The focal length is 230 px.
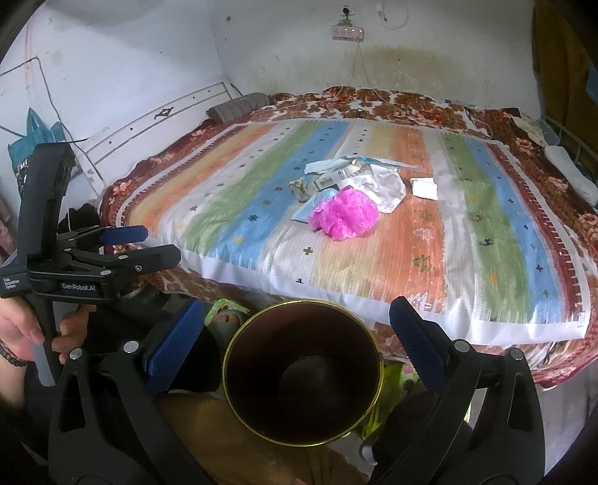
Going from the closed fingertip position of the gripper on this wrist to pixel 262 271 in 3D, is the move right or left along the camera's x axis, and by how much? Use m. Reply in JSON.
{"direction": "left", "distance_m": 0.062}

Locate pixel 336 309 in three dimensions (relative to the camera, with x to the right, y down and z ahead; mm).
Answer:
(64, 119, 358)

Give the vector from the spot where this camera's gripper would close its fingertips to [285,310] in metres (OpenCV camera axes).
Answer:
(-0.021, 0.096, 0.264)

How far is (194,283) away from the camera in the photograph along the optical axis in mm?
684

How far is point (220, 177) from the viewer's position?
67.2 centimetres

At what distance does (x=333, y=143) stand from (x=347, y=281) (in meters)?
0.56

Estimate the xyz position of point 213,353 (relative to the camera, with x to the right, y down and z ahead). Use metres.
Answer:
(-0.196, 0.275, 0.466)

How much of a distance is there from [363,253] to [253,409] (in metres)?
0.33

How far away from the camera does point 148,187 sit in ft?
2.39

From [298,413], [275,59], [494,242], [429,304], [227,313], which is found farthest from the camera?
[275,59]

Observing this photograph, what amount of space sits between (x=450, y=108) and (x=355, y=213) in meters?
1.05

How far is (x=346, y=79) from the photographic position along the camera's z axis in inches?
44.12

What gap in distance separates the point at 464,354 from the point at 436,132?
988 mm

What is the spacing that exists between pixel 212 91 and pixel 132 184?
98.9 cm

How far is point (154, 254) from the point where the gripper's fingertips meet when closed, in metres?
0.11

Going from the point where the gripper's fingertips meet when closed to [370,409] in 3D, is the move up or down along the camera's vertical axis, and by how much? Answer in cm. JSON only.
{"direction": "down", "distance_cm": 19.7}

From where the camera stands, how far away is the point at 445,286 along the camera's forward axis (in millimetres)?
300

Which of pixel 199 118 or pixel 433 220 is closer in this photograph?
pixel 433 220

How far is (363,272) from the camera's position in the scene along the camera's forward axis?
34.4 centimetres

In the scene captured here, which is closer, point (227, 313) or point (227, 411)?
point (227, 411)

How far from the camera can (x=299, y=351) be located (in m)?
0.52

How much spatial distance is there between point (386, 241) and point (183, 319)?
354 millimetres

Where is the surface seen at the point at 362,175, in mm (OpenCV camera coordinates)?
(127, -116, 419)

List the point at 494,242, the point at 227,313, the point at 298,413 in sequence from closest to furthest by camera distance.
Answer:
the point at 494,242 < the point at 298,413 < the point at 227,313

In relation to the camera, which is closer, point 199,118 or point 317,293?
point 317,293

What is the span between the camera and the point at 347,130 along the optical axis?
2.703ft

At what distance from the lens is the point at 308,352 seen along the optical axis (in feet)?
1.73
